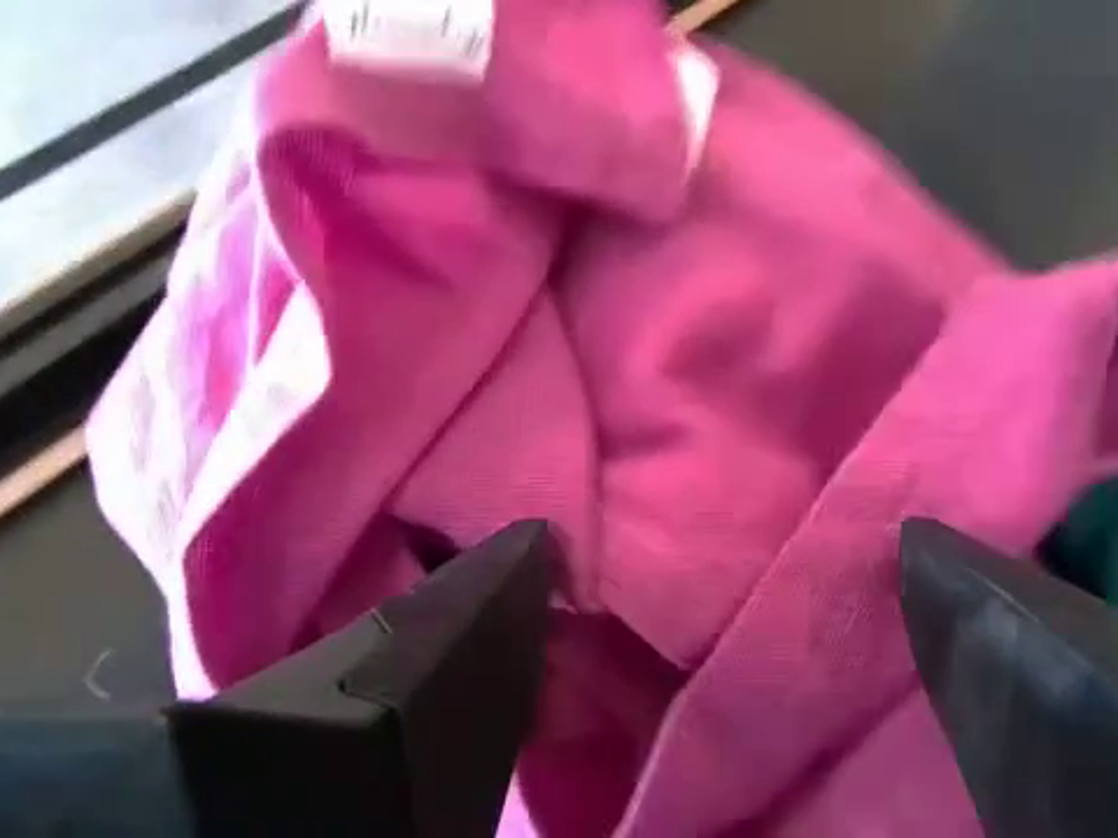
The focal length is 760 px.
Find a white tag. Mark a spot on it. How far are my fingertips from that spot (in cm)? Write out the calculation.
Where the fingertips would meet: at (734, 557), depth ~ 11.0 cm
White tag: at (429, 36), depth ~ 10.0 cm
Forward = object depth - fingertip depth = 10.0 - 11.0 = -1.0 cm
Right of the fingertips ~ -4.1 cm
Down from the fingertips ~ -7.1 cm
Straight-line distance = sqrt(forward**2 + right**2 + down**2) = sqrt((-1.0)**2 + (-4.1)**2 + (-7.1)**2) = 8.3 cm
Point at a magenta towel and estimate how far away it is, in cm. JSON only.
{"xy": [578, 299], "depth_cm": 11.9}
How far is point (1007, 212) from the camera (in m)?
0.183
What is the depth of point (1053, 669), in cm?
7.1
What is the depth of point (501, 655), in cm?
8.2
